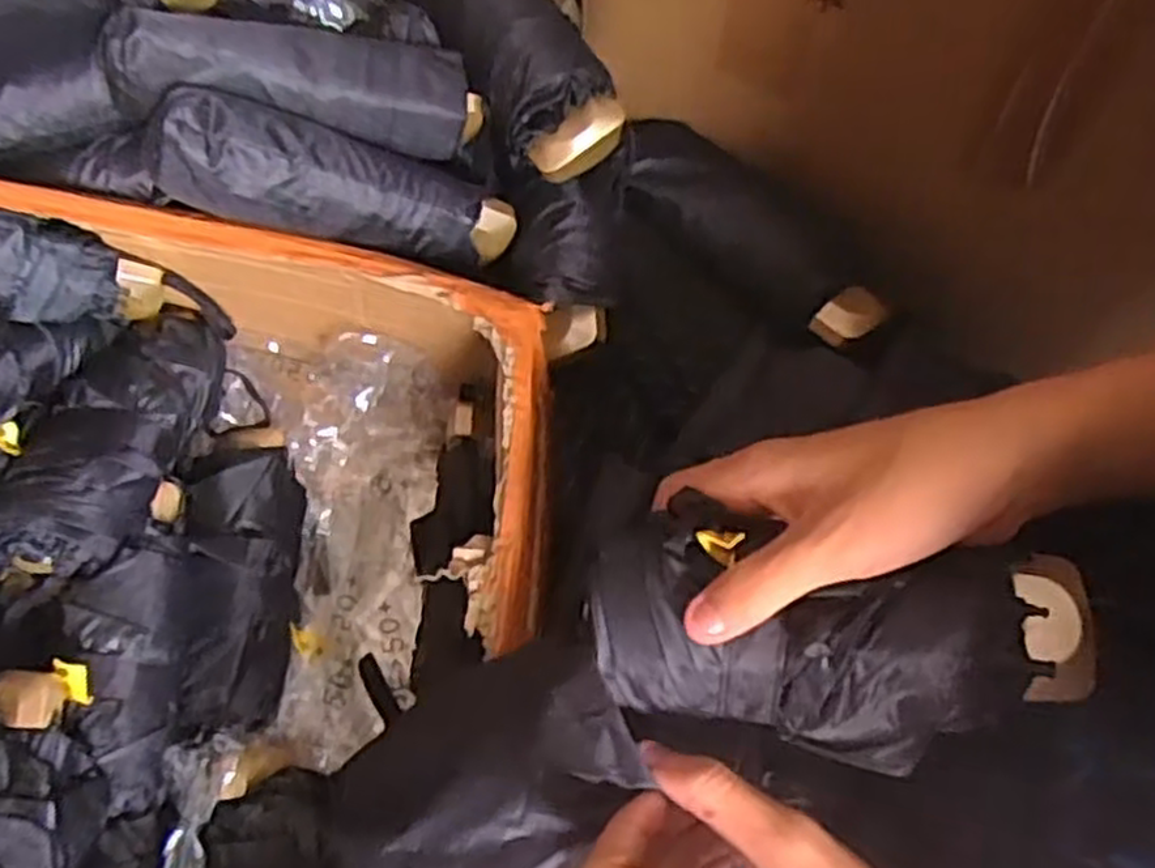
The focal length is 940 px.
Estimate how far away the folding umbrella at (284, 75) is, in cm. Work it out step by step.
Endpoints: (103, 53), (468, 109)
True span ≈ 17.5 cm
Apparent span = √((468 − 103)² + (109 − 53)²) = 369 px
Depth = focal length × true span ÷ apparent span = 940 × 17.5 ÷ 369 = 44.6 cm
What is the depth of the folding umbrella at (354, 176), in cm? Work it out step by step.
Endpoints: (148, 128), (507, 247)
True span ≈ 18.4 cm
Apparent span = √((507 − 148)² + (247 − 128)²) = 378 px
Depth = focal length × true span ÷ apparent span = 940 × 18.4 ÷ 378 = 45.8 cm
